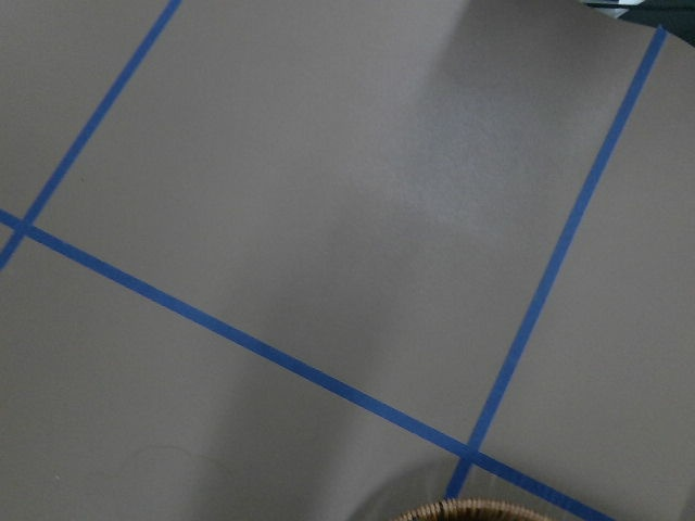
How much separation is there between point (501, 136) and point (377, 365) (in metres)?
0.22

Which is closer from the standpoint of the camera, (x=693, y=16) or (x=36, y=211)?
(x=36, y=211)

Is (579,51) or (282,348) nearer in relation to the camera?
(282,348)

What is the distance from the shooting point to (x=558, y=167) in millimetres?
421

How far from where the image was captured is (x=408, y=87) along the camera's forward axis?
0.43m

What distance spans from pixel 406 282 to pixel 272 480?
0.18 m

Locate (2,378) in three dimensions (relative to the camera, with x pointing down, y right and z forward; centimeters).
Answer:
(9.3, -26.8, 38.7)

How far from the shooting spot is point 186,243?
40.8 cm

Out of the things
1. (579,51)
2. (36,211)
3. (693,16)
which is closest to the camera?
(36,211)

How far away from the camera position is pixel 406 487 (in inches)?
14.72

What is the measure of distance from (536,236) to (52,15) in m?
0.47

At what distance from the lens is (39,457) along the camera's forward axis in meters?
0.38

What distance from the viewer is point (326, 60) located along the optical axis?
1.440ft

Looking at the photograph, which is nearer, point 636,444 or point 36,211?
point 636,444

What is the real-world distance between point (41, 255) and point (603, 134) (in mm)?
478

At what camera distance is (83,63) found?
0.44 metres

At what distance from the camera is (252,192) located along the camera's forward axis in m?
0.42

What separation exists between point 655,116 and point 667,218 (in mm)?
91

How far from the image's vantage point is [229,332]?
15.57 inches

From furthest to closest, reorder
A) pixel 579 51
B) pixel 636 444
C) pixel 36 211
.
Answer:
pixel 579 51 → pixel 36 211 → pixel 636 444

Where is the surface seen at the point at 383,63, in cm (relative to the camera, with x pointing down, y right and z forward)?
(-17.1, 3.2, 43.9)

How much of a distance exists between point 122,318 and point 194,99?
19.4 cm

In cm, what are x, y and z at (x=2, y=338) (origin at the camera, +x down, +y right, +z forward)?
(6.3, -27.2, 39.3)
